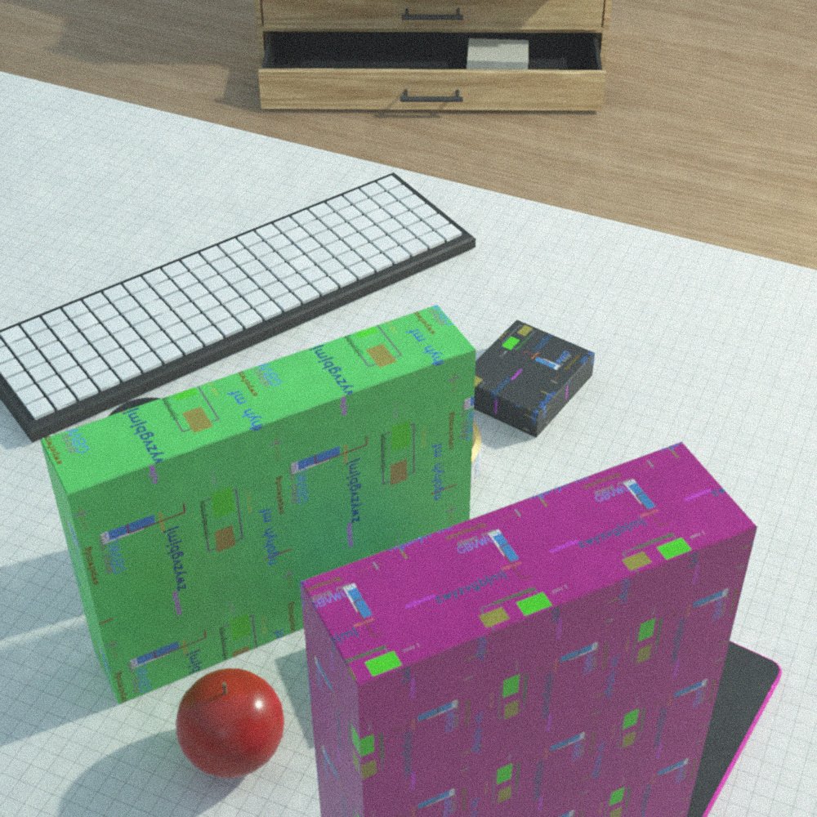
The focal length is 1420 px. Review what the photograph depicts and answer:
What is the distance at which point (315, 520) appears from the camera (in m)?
0.91

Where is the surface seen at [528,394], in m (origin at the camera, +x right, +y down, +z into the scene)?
(0.094, -0.011, 1.110)

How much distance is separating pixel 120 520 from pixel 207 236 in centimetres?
52.9

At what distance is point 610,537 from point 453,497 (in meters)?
0.35

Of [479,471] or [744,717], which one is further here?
[479,471]

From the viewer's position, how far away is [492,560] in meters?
0.61

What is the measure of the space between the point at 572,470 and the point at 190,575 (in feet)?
1.09

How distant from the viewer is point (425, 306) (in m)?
1.23

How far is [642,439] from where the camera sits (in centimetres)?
110.9

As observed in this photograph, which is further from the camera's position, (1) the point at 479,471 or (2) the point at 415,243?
(2) the point at 415,243

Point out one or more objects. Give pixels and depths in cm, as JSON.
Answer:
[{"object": "keyboard", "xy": [218, 302], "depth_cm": 120.8}]

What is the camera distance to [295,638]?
38.21 inches

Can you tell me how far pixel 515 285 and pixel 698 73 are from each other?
1.84 metres

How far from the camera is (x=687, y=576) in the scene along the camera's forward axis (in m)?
0.63

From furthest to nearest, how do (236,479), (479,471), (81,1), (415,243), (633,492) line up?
(81,1), (415,243), (479,471), (236,479), (633,492)

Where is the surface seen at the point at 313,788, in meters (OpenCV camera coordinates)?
(-0.059, 0.237, 0.886)

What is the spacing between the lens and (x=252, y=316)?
1.20 m

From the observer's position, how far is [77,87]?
113.90 inches
